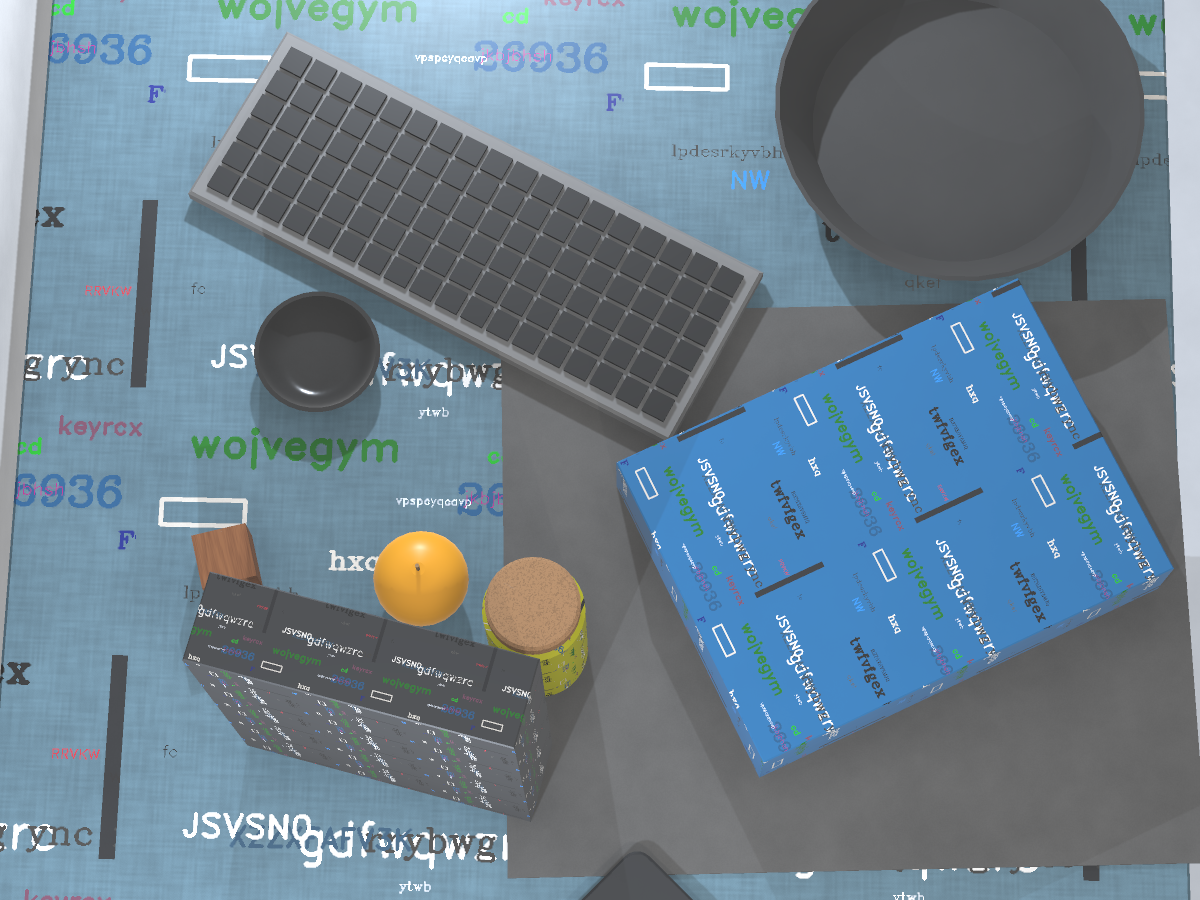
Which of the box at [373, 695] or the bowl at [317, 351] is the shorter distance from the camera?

The box.

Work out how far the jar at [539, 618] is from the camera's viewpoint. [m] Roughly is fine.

Around 1.7 m.

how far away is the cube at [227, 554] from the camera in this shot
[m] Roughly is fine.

Around 1.8 m.

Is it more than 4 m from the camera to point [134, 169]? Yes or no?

No.

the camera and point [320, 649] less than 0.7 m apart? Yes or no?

No.

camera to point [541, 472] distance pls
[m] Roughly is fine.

Around 1.9 m.

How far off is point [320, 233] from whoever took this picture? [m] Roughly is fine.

Around 1.9 m.

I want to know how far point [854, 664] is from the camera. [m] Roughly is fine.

Around 1.8 m.

